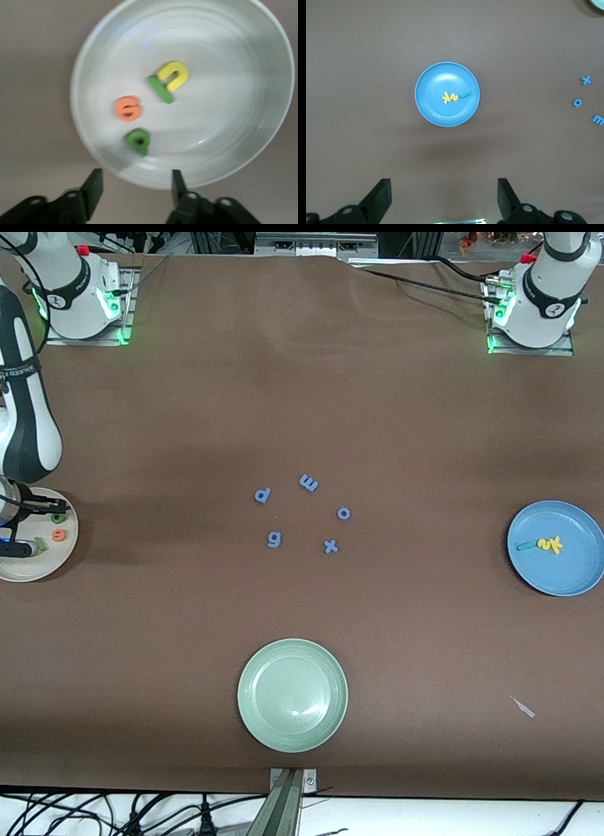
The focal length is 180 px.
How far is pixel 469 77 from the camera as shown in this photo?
549 millimetres

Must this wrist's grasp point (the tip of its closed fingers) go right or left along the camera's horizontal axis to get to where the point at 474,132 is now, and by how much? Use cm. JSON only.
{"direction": "right", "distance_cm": 7.1}

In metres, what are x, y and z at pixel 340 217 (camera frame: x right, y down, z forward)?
(-0.063, 0.057, 0.098)

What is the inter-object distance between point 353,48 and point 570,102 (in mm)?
701

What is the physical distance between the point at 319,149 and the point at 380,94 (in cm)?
28.2

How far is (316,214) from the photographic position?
0.328 feet

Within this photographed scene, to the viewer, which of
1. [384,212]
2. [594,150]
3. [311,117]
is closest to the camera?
[384,212]

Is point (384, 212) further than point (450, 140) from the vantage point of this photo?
No

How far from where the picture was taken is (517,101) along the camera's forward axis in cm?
58.1

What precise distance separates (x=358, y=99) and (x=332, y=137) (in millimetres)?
155

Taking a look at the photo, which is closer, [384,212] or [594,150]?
[384,212]

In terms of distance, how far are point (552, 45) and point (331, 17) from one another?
662 millimetres

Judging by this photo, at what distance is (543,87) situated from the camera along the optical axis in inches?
22.62

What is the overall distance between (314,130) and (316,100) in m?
0.10

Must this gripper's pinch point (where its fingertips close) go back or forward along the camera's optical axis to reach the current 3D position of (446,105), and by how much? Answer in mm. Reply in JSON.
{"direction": "forward", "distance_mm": 407}

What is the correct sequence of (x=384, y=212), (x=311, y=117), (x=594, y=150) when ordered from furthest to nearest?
(x=594, y=150) > (x=311, y=117) > (x=384, y=212)

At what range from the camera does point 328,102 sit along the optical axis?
568 mm

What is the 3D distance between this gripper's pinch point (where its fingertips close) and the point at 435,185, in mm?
508

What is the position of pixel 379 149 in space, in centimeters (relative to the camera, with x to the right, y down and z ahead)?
(-26.0, 11.9, 60.1)

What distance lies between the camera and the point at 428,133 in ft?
1.95

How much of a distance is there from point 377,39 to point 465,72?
28.0 centimetres

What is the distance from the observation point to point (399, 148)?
0.60 meters

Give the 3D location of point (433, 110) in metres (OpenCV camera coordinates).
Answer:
(-0.072, -0.010, 0.573)

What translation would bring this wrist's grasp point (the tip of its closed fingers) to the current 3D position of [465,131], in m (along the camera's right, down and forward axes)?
(0.040, -0.007, 0.431)

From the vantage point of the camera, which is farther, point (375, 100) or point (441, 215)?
point (441, 215)

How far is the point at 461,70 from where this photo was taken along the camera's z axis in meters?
0.54

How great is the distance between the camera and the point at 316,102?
0.57 metres
